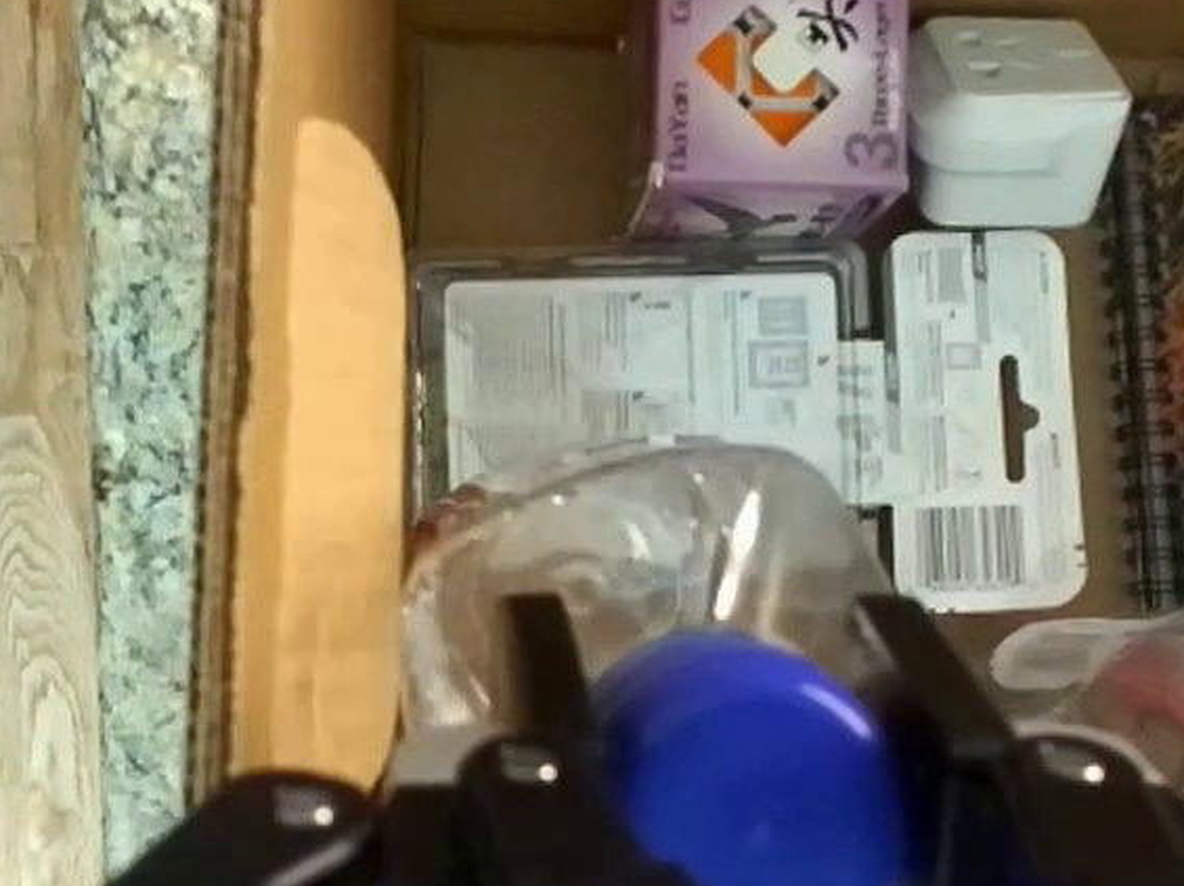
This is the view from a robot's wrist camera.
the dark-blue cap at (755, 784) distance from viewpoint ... 0.148 m.
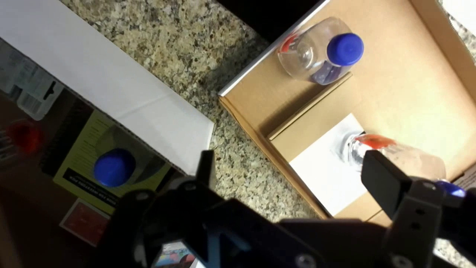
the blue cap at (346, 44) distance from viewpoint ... 0.251 m.
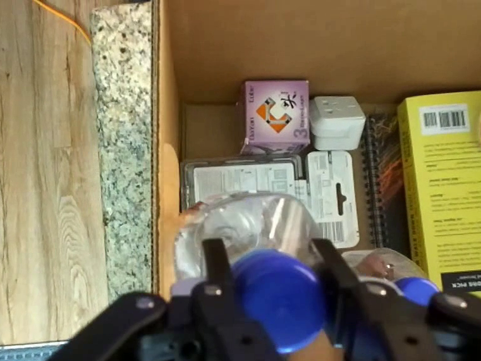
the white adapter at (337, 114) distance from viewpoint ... 0.449 m.
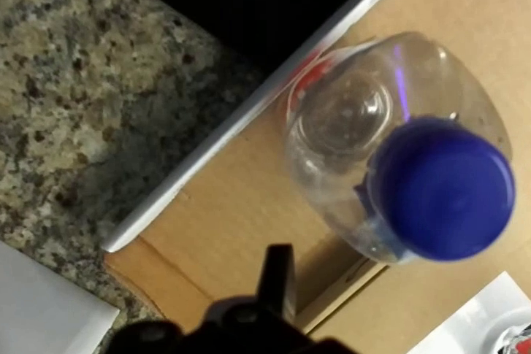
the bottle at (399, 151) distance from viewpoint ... 0.118 m.
